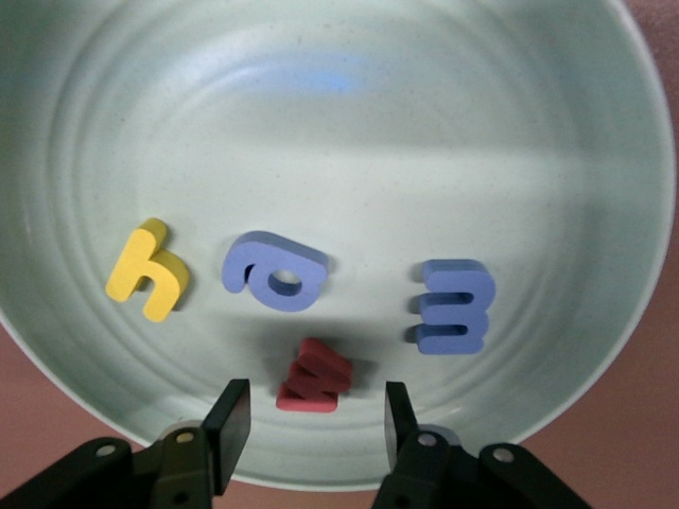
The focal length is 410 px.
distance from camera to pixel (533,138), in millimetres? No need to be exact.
117 millimeters.
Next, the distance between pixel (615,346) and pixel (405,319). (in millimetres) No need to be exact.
66 millimeters.
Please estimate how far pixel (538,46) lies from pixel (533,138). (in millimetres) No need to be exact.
26 millimeters.
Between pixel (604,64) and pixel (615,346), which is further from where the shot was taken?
Pixel (615,346).
